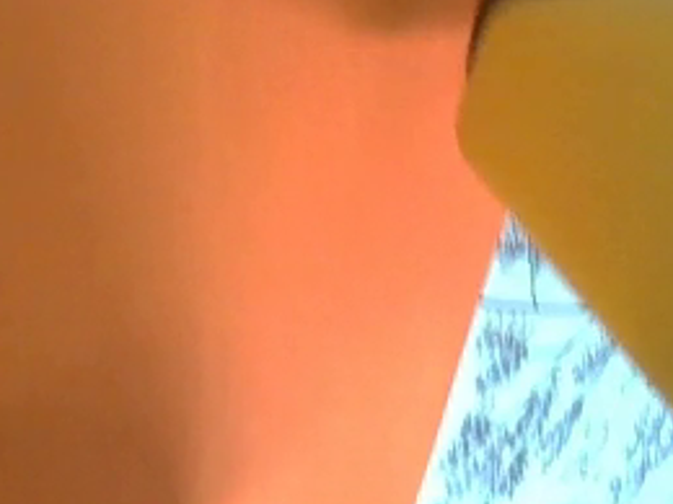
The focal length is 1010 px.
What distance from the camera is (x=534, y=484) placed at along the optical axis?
188 mm

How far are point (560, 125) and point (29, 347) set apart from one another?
48 millimetres

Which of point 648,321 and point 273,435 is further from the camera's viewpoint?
point 273,435

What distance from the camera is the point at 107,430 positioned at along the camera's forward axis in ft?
0.283

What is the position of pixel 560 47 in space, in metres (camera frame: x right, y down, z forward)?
(0.019, -0.017, 0.090)

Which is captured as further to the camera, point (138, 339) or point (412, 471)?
point (412, 471)

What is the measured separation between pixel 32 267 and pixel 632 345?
0.048 meters

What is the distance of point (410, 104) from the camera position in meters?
0.114

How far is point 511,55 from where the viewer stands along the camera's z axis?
0.094 metres

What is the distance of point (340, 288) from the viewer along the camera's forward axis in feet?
0.370

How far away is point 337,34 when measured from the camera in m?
0.100

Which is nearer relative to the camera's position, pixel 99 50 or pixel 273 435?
pixel 99 50

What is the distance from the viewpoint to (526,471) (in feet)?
0.598

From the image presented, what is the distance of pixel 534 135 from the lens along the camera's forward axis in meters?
0.092

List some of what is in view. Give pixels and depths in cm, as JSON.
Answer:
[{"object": "sheet", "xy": [195, 264], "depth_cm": 9.1}]

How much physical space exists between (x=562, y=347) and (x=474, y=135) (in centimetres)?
8.6

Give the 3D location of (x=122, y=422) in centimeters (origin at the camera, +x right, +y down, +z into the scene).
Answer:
(-1.9, 1.5, 8.8)
